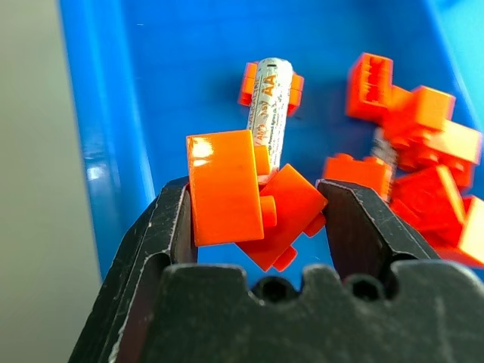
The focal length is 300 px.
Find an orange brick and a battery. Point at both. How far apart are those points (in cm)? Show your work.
Orange brick: at (370, 173), depth ≈ 14.4 cm
Battery: at (268, 113), depth ≈ 14.0 cm
Offset in the image plane ≈ 5.7 cm
Depth offset = 14.4 - 14.0 = 0.4 cm
Straight-line distance = sqrt(offset in the image plane^2 + depth offset^2) = sqrt(5.7^2 + 0.4^2) = 5.7 cm
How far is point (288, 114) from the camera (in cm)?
16.9
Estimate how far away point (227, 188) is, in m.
0.09
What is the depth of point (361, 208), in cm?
7.5
